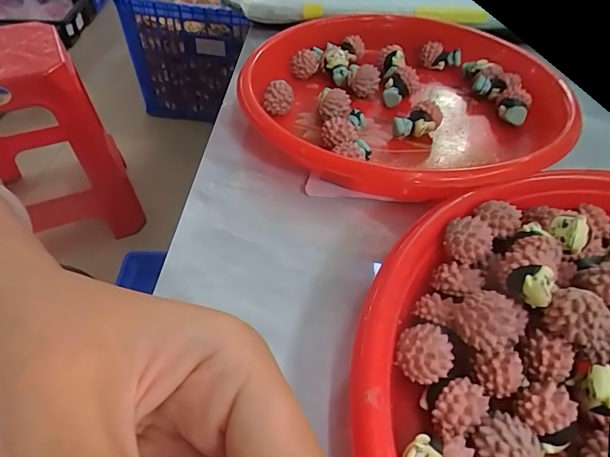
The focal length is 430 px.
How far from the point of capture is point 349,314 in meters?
0.18

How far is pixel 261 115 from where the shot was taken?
0.746 feet

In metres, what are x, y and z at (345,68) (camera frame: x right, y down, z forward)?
(0.028, -0.110, 0.295)

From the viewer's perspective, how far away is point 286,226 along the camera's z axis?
0.21 metres

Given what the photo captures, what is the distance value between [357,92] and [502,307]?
0.19 m

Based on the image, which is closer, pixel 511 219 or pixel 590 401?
pixel 590 401

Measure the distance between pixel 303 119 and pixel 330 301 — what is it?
0.14 m

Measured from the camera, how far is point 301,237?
0.681ft

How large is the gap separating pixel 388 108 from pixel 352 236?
115mm

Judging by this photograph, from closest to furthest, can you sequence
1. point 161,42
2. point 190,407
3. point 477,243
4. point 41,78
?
1. point 190,407
2. point 477,243
3. point 41,78
4. point 161,42

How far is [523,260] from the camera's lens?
0.507ft

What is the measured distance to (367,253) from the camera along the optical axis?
0.673ft

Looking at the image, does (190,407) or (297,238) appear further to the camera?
(297,238)

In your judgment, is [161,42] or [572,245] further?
[161,42]

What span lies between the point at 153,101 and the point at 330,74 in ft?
5.28

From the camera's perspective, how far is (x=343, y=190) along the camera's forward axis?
0.754ft

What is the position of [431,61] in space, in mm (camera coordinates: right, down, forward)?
(96, -126, 324)

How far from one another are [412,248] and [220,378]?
102 millimetres

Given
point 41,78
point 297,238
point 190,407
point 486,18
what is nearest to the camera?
point 190,407

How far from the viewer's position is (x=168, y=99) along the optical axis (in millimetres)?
1710

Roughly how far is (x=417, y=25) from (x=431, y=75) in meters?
0.04

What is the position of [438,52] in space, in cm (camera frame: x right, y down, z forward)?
(10.2, -13.4, 32.6)

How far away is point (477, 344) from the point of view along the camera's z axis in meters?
0.15
